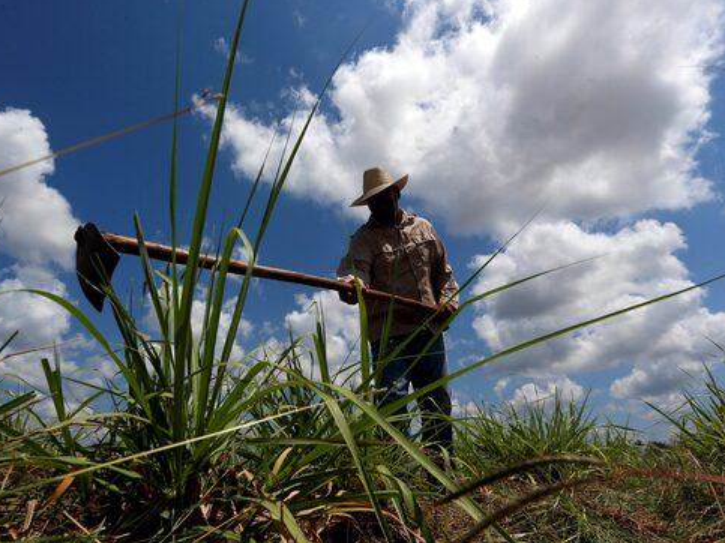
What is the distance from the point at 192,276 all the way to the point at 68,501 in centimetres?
60

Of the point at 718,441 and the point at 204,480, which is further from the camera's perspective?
the point at 718,441

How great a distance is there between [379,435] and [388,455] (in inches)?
23.2

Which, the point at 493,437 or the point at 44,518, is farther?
the point at 493,437

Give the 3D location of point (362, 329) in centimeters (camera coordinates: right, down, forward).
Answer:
(0, 16, 161)

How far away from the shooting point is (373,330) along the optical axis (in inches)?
165

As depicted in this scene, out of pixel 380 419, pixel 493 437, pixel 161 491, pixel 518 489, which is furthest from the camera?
pixel 493 437

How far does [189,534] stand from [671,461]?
287 cm

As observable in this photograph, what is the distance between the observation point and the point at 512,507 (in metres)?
0.64

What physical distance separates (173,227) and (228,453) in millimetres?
573

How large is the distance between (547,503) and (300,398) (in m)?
0.94

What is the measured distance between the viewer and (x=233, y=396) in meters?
1.33

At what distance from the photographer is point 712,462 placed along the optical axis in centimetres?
278

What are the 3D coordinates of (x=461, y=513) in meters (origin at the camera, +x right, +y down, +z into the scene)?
(0.38, 0.92, 2.24)

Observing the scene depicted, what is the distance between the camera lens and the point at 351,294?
3.52 m

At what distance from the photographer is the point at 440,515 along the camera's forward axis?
1859 millimetres

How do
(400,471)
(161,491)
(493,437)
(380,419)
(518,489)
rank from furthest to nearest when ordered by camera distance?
1. (493,437)
2. (518,489)
3. (400,471)
4. (161,491)
5. (380,419)

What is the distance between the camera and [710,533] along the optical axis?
6.06 ft

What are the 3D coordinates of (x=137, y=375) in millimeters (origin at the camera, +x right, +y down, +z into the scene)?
(-543, 252, 1418)

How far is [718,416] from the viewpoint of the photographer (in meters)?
3.10

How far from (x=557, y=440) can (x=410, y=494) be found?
7.94ft

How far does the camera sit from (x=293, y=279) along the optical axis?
9.98 ft

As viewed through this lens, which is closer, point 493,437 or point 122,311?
point 122,311
